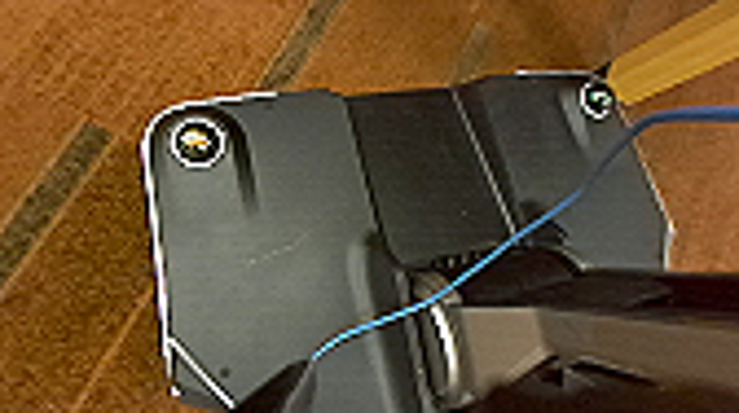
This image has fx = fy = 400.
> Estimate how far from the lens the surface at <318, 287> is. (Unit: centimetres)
41.1 cm
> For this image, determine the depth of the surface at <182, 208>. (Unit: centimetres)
40.5 cm
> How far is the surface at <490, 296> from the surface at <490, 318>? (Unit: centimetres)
4.8 cm
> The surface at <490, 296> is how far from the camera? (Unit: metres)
0.358 m
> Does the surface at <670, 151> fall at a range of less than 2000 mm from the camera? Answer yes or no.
Yes
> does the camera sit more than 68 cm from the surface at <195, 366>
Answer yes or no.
No
